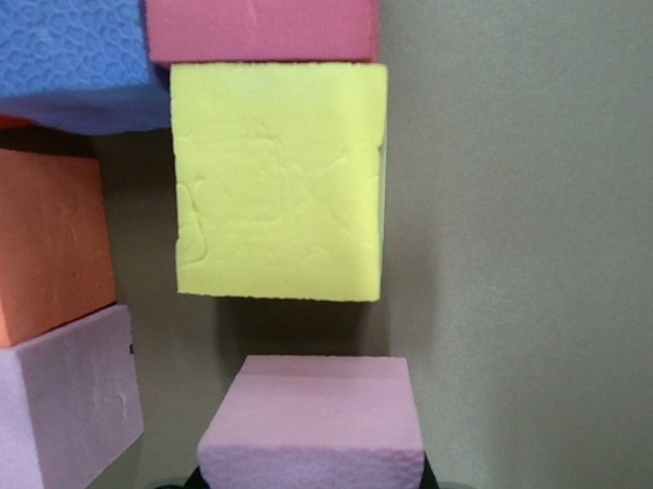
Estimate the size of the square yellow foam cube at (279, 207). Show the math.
Real size: about 6.0 cm
Edges: (279, 64), (279, 297)
Apparent size = 297 - 64 = 233 px
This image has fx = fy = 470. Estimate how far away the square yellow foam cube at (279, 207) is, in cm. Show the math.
Depth = focal length * real size / apparent size = 470 * 6.0 / 233 = 12.1 cm
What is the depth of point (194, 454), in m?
0.209
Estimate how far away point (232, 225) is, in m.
0.127
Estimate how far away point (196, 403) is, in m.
0.204
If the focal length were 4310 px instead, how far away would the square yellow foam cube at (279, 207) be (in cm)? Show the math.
Depth = focal length * real size / apparent size = 4310 * 6.0 / 233 = 111.0 cm
